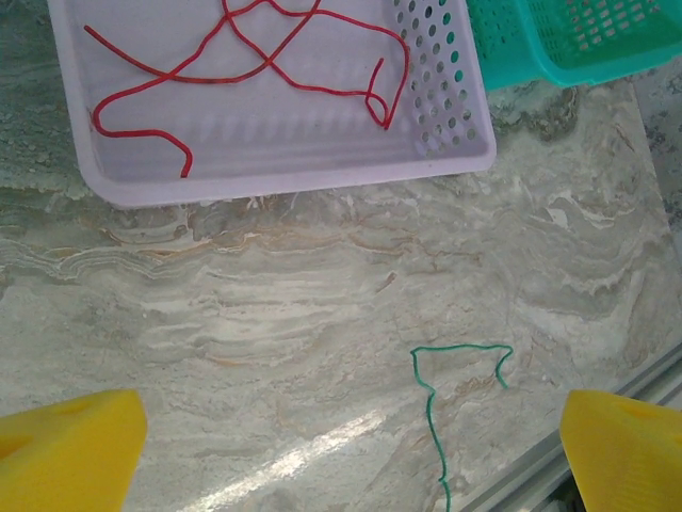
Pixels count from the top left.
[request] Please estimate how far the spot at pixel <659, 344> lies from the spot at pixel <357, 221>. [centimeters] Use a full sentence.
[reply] From the spot at pixel <659, 344> to the spot at pixel <357, 221> it is 45cm.
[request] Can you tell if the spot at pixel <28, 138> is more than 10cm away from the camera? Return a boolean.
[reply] true
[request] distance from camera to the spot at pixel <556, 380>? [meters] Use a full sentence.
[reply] The camera is separated from the spot at pixel <556, 380> by 0.42m.
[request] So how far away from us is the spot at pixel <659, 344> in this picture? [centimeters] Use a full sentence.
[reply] The spot at pixel <659, 344> has a depth from the camera of 52cm.
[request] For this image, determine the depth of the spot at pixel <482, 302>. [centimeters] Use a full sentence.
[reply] Along the camera's viewing axis, the spot at pixel <482, 302> is 38cm out.
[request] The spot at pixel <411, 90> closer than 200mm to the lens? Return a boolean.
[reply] false
